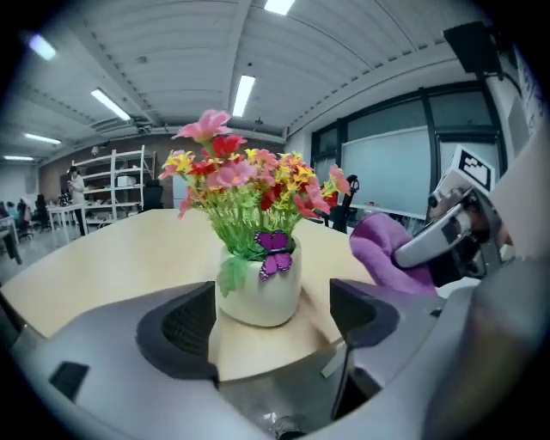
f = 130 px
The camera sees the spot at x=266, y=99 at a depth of 2.263 m.
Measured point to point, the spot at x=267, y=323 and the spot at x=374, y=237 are 0.159 m apart.
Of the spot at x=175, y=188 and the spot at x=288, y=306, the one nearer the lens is the spot at x=288, y=306.
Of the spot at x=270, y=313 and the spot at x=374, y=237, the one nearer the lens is the spot at x=270, y=313.
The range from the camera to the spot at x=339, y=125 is 2.310 m.
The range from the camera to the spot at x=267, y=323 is 0.118 m.
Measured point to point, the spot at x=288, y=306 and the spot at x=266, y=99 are 3.505 m apart.
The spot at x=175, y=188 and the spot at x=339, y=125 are 4.101 m apart.
